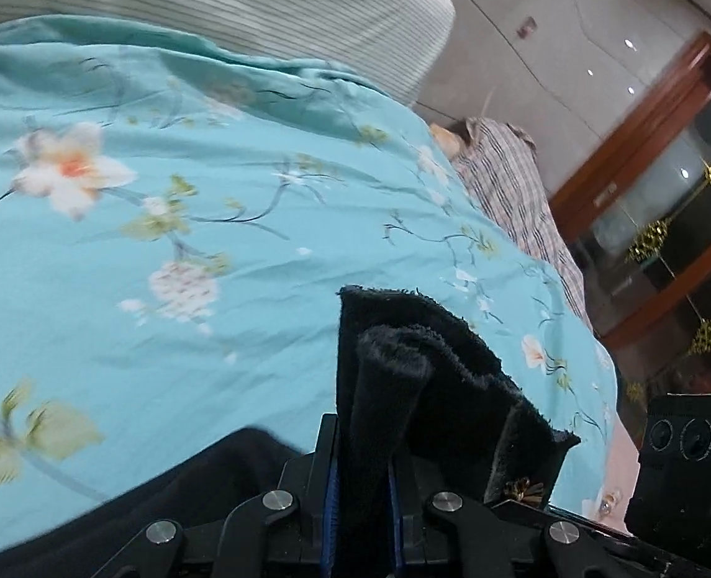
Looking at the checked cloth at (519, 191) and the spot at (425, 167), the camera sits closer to the spot at (425, 167).
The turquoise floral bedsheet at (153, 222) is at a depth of 26 cm.
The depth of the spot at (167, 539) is 6 cm.
